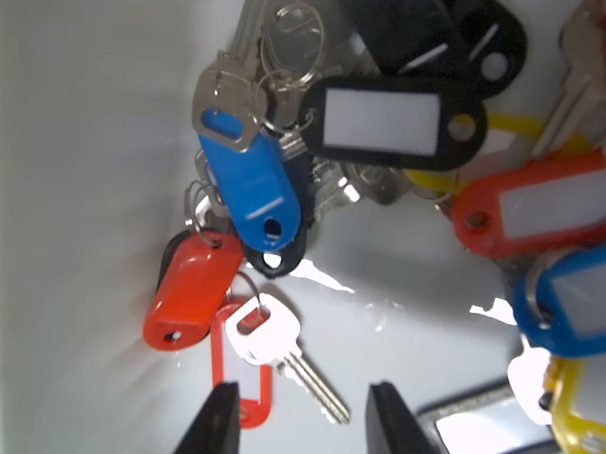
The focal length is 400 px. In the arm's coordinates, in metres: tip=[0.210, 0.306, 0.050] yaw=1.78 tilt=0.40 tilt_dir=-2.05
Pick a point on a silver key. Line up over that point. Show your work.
Silver key: at (267, 346)
Spot straight below the gripper: (323, 319)
Gap right in the image ≈ -0.020 m
Gap up in the image ≈ -0.012 m
Image right, in the arm's axes = (cos(yaw), sin(yaw)) = (cos(1.78), sin(1.78)) = (-0.208, 0.978)
Image up, in the arm's axes = (-sin(yaw), cos(yaw)) = (-0.978, -0.208)
Move = gap right × image right + gap up × image up = -0.020 × (-0.208, 0.978) + (-0.012) × (-0.978, -0.208) = (0.016, -0.017) m
Target = tip + move = (0.210, 0.306) + (0.016, -0.017) = (0.226, 0.289) m
Length of the move = √(0.016² + (-0.017)²) = 0.023 m
Lined up to begin with (within 0.02 m)? 0.023 ≥ 0.02, so no
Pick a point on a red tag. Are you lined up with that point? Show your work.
Red tag: at (232, 368)
Spot straight below the gripper: (323, 319)
Gap right in the image ≈ -0.034 m
Gap up in the image ≈ -0.024 m
Image right, in the arm's axes = (cos(yaw), sin(yaw)) = (cos(1.78), sin(1.78)) = (-0.208, 0.978)
Image up, in the arm's axes = (-sin(yaw), cos(yaw)) = (-0.978, -0.208)
Move = gap right × image right + gap up × image up = -0.034 × (-0.208, 0.978) + (-0.024) × (-0.978, -0.208) = (0.031, -0.028) m
Target = tip + move = (0.210, 0.306) + (0.031, -0.028) = (0.241, 0.278) m
Length of the move = √(0.031² + (-0.028)²) = 0.042 m
Lined up (within 0.02 m)? 0.042 ≥ 0.02, so no
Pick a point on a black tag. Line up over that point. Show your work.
Black tag: at (404, 123)
Spot straight below the gripper: (323, 319)
Gap right in the image ≈ 0.021 m
Gap up in the image ≈ 0.062 m
Image right, in the arm's axes = (cos(yaw), sin(yaw)) = (cos(1.78), sin(1.78)) = (-0.208, 0.978)
Image up, in the arm's axes = (-sin(yaw), cos(yaw)) = (-0.978, -0.208)
Move = gap right × image right + gap up × image up = 0.021 × (-0.208, 0.978) + 0.062 × (-0.978, -0.208) = (-0.065, 0.008) m
Target = tip + move = (0.210, 0.306) + (-0.065, 0.008) = (0.145, 0.314) m
Length of the move = √((-0.065)² + 0.008²) = 0.065 m
Lined up to begin with (within 0.02 m)? 0.065 ≥ 0.02, so no
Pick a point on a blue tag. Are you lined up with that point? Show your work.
Blue tag: at (259, 196)
Spot straight below the gripper: (323, 319)
Gap right in the image ≈ -0.018 m
Gap up in the image ≈ 0.041 m
Image right, in the arm's axes = (cos(yaw), sin(yaw)) = (cos(1.78), sin(1.78)) = (-0.208, 0.978)
Image up, in the arm's axes = (-sin(yaw), cos(yaw)) = (-0.978, -0.208)
Move = gap right × image right + gap up × image up = -0.018 × (-0.208, 0.978) + 0.041 × (-0.978, -0.208) = (-0.036, -0.026) m
Target = tip + move = (0.210, 0.306) + (-0.036, -0.026) = (0.174, 0.280) m
Length of the move = √((-0.036)² + (-0.026)²) = 0.044 m
Lined up (within 0.02 m)? 0.044 ≥ 0.02, so no
